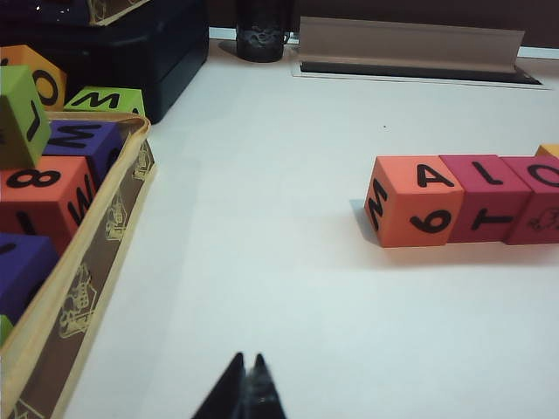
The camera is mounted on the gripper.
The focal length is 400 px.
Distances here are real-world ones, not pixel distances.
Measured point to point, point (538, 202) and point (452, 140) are 0.174 meters apart.
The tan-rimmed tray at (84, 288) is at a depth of 0.219 meters.
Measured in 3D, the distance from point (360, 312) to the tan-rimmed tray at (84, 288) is 0.164 meters.
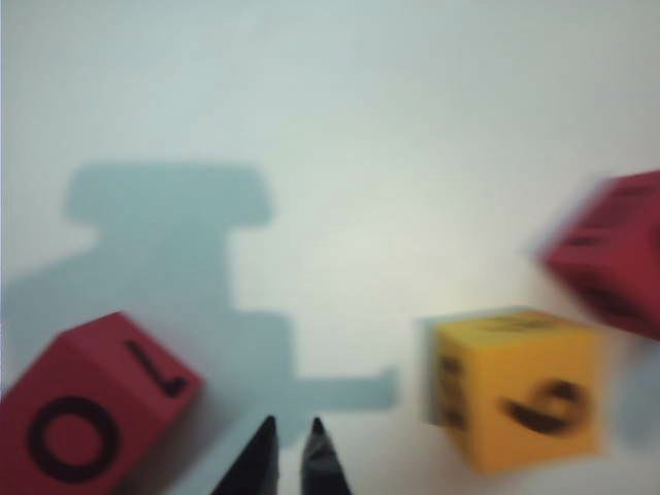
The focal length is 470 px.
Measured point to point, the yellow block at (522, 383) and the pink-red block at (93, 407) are 0.151 meters apart.
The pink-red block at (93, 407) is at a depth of 0.163 meters.
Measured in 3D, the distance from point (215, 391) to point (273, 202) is 0.090 meters.
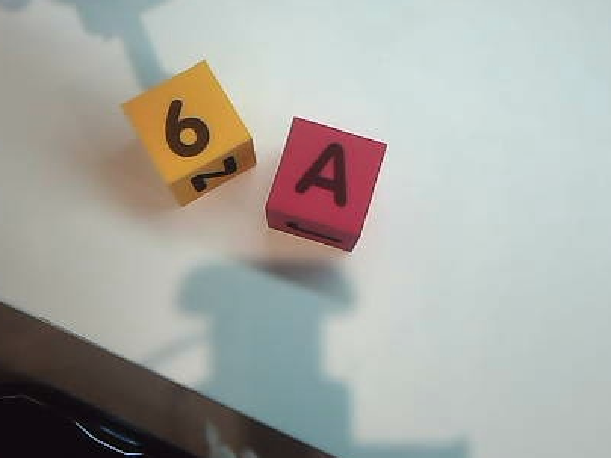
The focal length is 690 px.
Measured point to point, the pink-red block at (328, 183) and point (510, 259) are 0.122 meters apart.
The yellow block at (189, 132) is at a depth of 0.350 meters.
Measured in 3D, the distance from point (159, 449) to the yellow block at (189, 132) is 0.793 meters.
